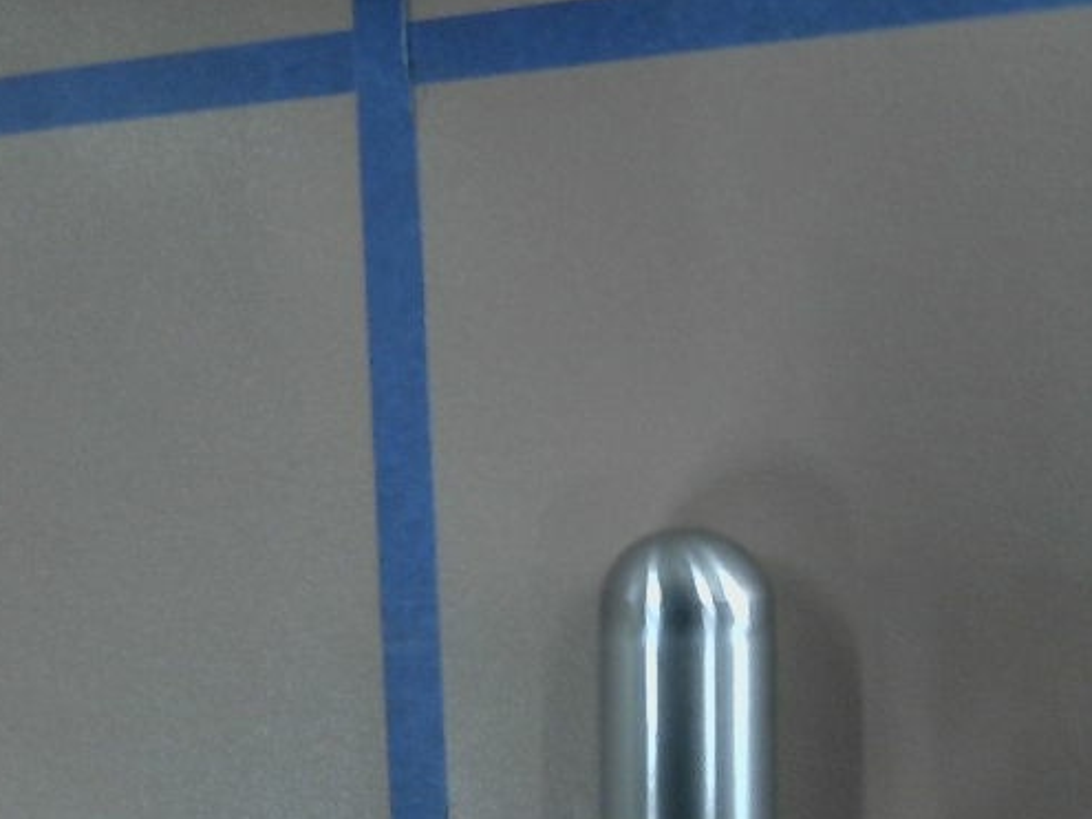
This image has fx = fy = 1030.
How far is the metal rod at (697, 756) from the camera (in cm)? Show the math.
Actual size: about 2.4 cm
Edges: (603, 756), (771, 756)
Size in the image = 771 - 603 = 168 px
Distance from the camera = focal length * actual size / size in the image = 1030 * 2.4 / 168 = 14.7 cm
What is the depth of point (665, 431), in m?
0.154
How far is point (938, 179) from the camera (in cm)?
14.5
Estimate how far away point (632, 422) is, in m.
0.155
